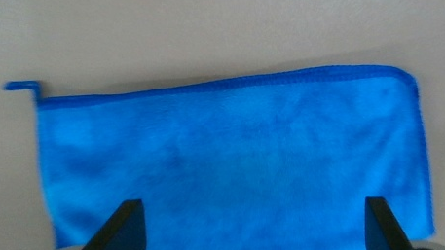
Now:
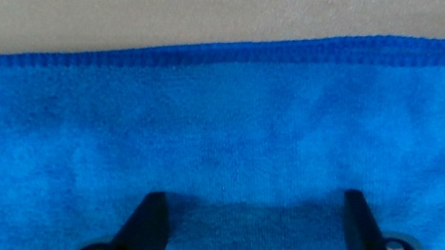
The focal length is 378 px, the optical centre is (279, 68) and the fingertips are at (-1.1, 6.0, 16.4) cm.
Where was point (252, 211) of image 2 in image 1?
[269, 161]
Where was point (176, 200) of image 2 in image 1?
[230, 158]
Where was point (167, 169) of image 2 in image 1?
[225, 142]
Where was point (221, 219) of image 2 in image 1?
[254, 166]
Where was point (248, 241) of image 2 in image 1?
[269, 176]
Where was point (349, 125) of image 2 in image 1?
[315, 112]
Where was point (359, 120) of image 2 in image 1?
[320, 109]
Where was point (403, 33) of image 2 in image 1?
[340, 63]
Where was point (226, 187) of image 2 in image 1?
[255, 149]
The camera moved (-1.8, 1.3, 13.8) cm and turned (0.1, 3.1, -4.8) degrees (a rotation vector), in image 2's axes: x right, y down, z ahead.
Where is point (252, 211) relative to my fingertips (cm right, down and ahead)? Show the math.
Match in image 1: (269, 161)
Lens distortion: small
Corrected for the turn = (269, 161) rotated by (-0.1, -3.1, 4.8) degrees = (241, 160)
Shift in y = 160 − 211 = -51 px
Pixels from centre = 160 − 68 = 92 px
Depth = (focal length × move down − pixels from centre × move ahead) / shift = (378 × 1.3 − 92 × 13.8) / (-51) = (491.4 − 1269.6) / (-51) = -778.2 / (-51) = 15.3 cm
Right of the camera = (x − centre x) × depth / focal length = (252 − 279) × 15.3 / 378 = -1.1 cm
Down from the camera = (y − centre y) × depth / focal length = (211 − 68) × 15.3 / 378 = 5.8 cm
Offset = (right, down, depth) − fingertips = (-1.1, 5.8, 15.3) − (-1.1, 6.0, 16.4) = (0.0, -0.2, -1.1) cm
Between the fingers? yes
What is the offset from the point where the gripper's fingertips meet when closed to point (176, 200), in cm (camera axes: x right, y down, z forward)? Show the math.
Match in image 1: (230, 158)
Lens distortion: small
Corrected for the turn = (230, 158) rotated by (-0.1, -3.1, 4.8) degrees = (202, 154)
Shift in y = 154 − 200 = -46 px
Pixels from centre = 154 − 68 = 86 px
Depth = (focal length × move down − pixels from centre × move ahead) / shift = (378 × 1.3 − 86 × 13.8) / (-46) = (491.4 − 1186.8) / (-46) = -695.4 / (-46) = 15.1 cm
Right of the camera = (x − centre x) × depth / focal length = (176 − 279) × 15.1 / 378 = -4.1 cm
Down from the camera = (y − centre y) × depth / focal length = (200 − 68) × 15.1 / 378 = 5.3 cm
Offset = (right, down, depth) − fingertips = (-4.1, 5.3, 15.1) − (-1.1, 6.0, 16.4) = (-3.0, -0.7, -1.3) cm
Between the fingers? maybe
